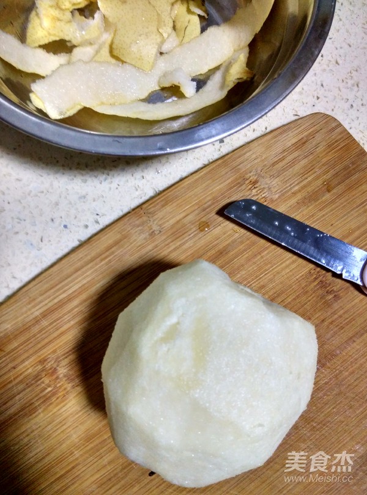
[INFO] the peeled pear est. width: 8 centimetres
